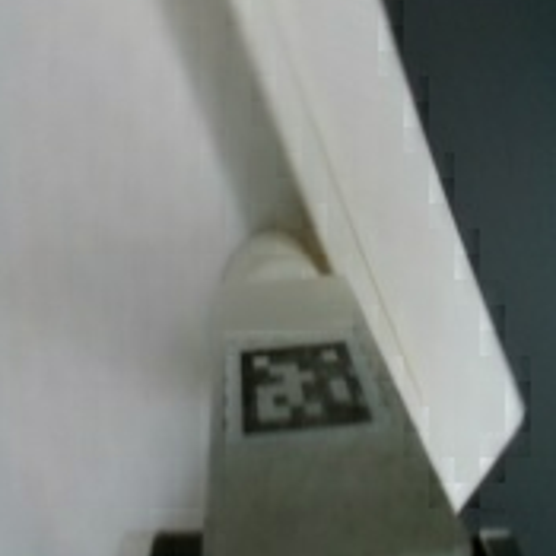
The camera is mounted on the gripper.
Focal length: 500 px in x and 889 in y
### I'd like the distance from the camera to the white tabletop @ 65,236.
13.7 centimetres

### Need depth of point 27,268 from the camera.
13.7 centimetres

### Depth of point 144,322 from the viewer?
14.1 centimetres

### Say the depth of point 7,459.
14.1 centimetres

### What's the distance from my viewpoint to point 551,195?
15.2 centimetres

### Along the viewing direction, how far away is point 522,211?
15.2 centimetres

